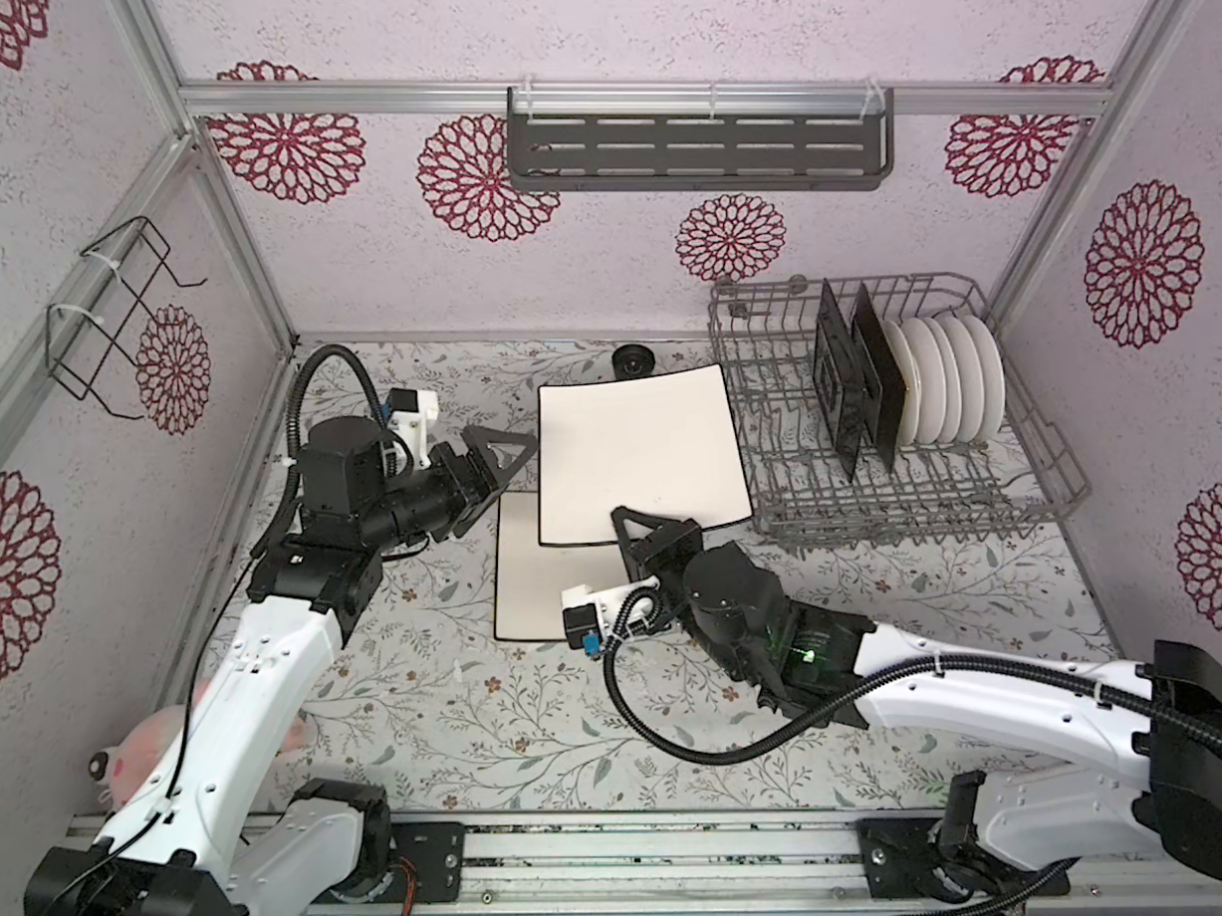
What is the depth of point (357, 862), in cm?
64.4
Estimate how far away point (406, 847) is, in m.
0.756
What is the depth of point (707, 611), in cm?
55.2
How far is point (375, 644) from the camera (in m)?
0.904
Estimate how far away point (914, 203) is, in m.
1.098
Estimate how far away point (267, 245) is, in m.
1.138
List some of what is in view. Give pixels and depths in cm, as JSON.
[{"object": "grey wire dish rack", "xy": [888, 411], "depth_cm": 98.1}]
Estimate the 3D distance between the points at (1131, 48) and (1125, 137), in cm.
11.2
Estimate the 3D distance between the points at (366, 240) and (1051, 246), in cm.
103.2
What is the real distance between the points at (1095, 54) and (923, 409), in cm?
48.6
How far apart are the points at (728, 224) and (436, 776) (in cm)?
84.4
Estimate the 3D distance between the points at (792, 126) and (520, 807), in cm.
87.6
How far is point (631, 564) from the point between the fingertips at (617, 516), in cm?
9.4
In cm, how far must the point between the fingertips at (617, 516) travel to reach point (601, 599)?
11.5
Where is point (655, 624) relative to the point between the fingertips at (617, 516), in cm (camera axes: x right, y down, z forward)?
3.1, 7.9, -10.7
